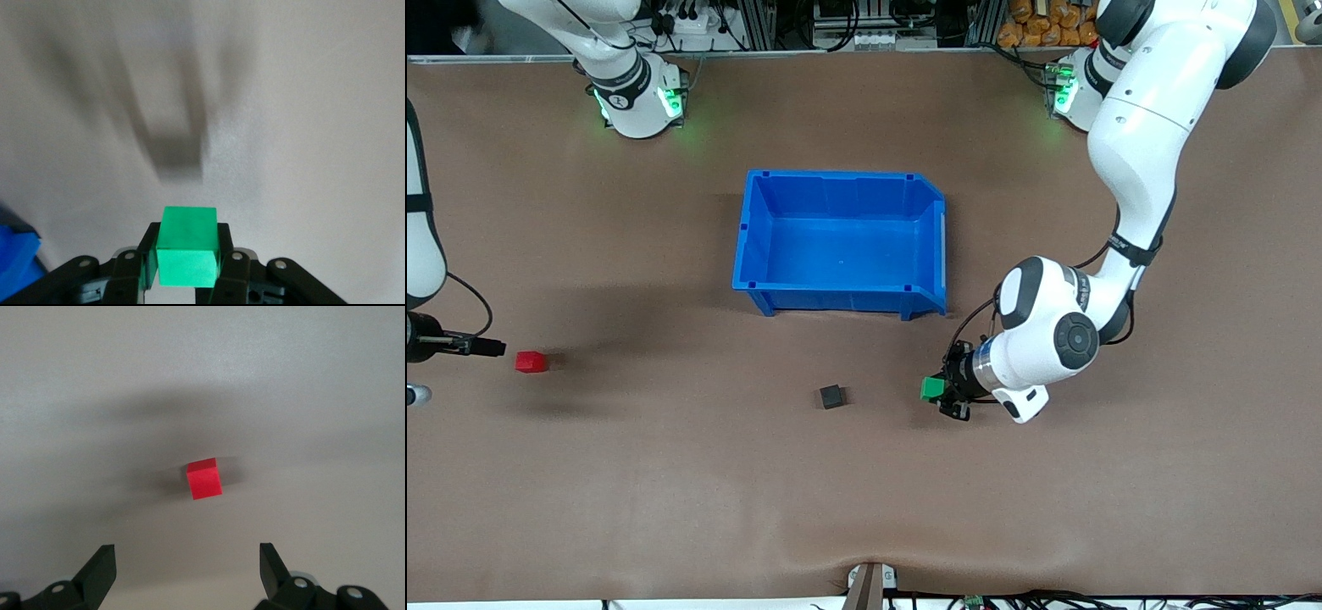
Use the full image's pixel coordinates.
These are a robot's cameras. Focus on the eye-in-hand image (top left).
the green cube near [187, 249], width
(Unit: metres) Just about 0.034m.
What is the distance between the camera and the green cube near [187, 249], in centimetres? I'd estimate 13.1cm.
